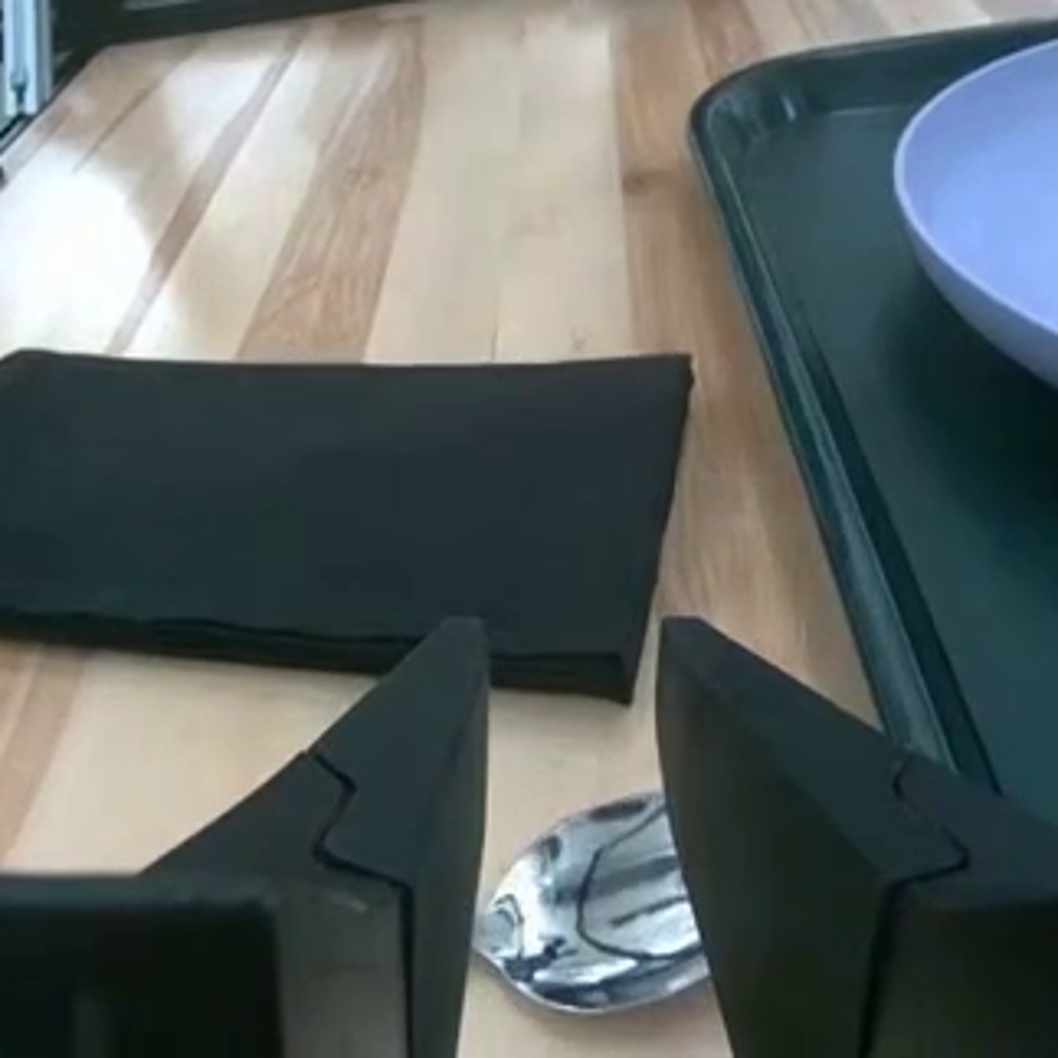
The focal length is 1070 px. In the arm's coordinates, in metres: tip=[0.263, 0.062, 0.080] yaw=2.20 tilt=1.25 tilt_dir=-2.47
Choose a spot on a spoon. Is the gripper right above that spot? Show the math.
Spoon: pixel (565, 895)
Going straight down, the gripper lands: below the picture
Gap right in the picture: about -0.005 m
Gap up in the picture: about 0.029 m
Picture right, in the arm's axes = (cos(yaw), sin(yaw)) = (cos(2.20), sin(2.20)) = (-0.589, 0.808)
Picture up, in the arm's axes = (-sin(yaw), cos(yaw)) = (-0.808, -0.589)
Move = gap right * picture right + gap up * picture up = -0.005 * (-0.589, 0.808) + 0.029 * (-0.808, -0.589) = (-0.020, -0.021) m
New position = tip + move = (0.263, 0.062) + (-0.020, -0.021) = (0.243, 0.041) m
Distance to move = sqrt((-0.020)^2 + (-0.021)^2) = 0.029 m
Lined up (within 0.02 m)? 0.029 >= 0.02, so no
